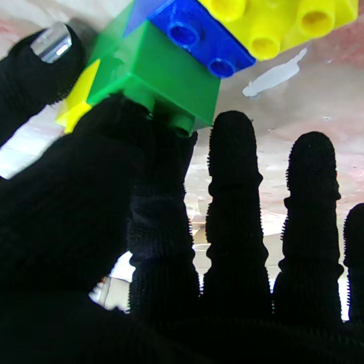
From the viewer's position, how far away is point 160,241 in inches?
4.68

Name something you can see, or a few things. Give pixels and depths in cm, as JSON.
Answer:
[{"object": "green brick", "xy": [157, 76], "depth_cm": 8.9}]

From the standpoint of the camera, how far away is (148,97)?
9.3cm

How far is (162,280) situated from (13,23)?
12.7 centimetres

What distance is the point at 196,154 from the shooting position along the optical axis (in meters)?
0.237

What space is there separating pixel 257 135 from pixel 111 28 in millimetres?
110

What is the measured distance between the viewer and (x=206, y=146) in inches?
8.61

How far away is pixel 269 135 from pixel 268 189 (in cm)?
13.0

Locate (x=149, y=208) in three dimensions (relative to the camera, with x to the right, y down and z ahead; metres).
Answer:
(-0.013, 0.011, 0.118)

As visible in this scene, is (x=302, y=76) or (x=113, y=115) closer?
(x=113, y=115)

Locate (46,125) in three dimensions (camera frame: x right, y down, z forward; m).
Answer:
(-0.106, -0.045, 0.243)

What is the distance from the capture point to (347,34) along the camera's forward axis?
3.73 inches

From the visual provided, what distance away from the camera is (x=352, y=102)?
0.426 feet

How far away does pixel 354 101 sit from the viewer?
0.128 m

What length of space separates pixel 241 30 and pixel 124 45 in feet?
0.130

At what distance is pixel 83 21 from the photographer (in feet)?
0.399

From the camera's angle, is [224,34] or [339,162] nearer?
[224,34]
